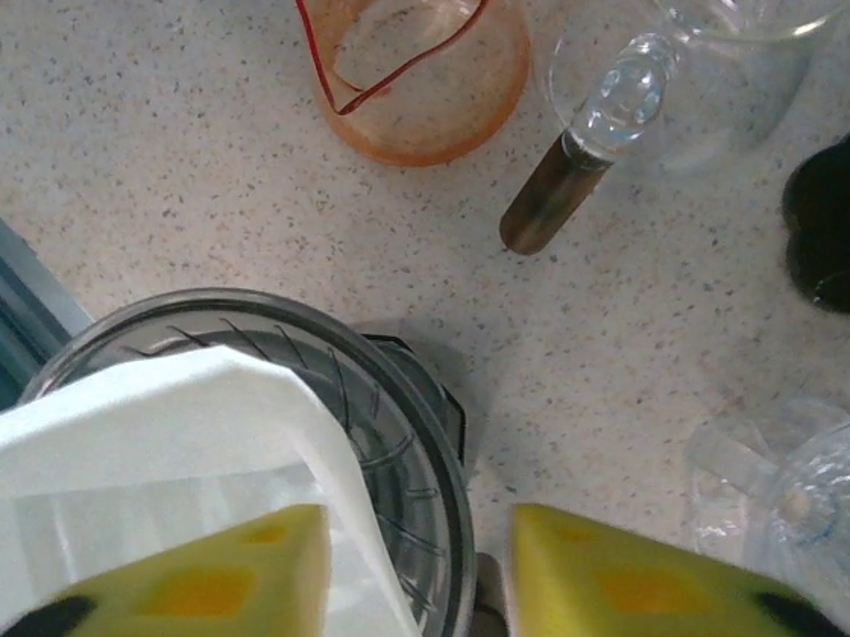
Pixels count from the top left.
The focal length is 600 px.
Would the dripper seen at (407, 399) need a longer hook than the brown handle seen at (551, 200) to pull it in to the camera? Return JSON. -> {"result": "no"}
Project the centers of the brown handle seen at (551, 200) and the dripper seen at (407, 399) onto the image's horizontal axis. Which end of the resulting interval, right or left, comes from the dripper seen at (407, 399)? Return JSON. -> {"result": "left"}
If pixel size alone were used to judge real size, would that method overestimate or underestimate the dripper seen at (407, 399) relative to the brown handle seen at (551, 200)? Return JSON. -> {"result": "overestimate"}
